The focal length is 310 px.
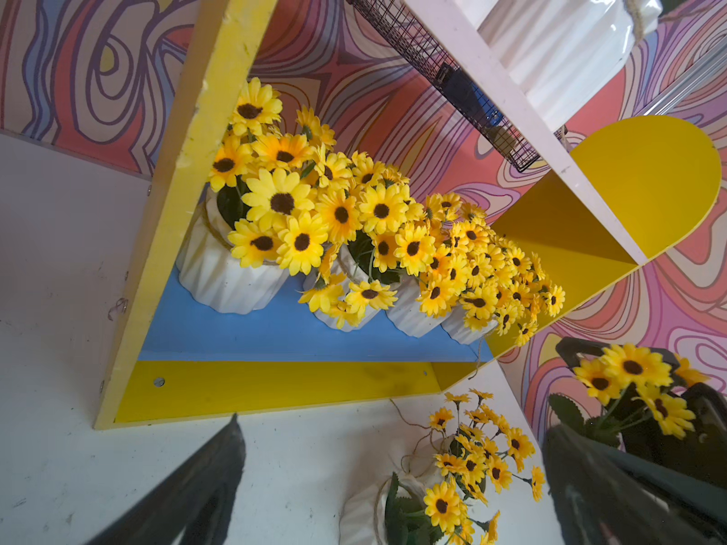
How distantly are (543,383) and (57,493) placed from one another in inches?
35.05

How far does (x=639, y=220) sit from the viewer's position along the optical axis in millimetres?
387

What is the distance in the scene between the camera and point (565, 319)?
75.9cm

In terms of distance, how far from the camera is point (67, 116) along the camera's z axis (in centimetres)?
45.1

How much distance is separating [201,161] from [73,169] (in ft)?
1.496

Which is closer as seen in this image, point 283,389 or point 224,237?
point 224,237

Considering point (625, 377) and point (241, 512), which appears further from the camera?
point (241, 512)

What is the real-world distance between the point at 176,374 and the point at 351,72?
47.3 centimetres

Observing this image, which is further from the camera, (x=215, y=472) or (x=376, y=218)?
(x=376, y=218)

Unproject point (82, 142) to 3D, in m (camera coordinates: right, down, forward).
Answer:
(-0.403, -0.176, 0.478)

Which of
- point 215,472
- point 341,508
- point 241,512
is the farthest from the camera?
point 341,508

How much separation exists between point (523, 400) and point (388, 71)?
2.695 feet

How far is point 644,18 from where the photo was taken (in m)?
0.163

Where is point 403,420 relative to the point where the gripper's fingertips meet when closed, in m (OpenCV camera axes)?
(0.061, 0.183, 0.416)

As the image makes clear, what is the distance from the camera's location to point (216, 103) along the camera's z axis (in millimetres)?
121

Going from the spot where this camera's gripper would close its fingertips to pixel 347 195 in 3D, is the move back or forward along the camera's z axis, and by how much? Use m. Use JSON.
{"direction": "forward", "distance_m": 0.125}

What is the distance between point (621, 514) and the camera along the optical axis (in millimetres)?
60

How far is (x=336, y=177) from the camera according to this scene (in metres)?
0.221

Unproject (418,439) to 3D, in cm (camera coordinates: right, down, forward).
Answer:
(9.3, 26.0, 50.5)

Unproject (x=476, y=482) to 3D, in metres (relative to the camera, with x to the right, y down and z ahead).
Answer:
(0.136, 0.234, 0.355)

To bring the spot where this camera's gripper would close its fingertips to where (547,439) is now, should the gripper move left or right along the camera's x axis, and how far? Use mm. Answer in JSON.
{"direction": "right", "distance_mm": 47}

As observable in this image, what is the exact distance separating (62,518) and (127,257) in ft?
0.843

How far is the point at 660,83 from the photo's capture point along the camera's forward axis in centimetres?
64.5

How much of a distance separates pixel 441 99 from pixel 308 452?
0.600 m

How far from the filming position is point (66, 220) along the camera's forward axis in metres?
0.404

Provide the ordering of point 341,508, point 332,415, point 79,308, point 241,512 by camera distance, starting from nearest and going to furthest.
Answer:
point 241,512 → point 79,308 → point 341,508 → point 332,415

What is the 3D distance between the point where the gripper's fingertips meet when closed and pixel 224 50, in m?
0.135
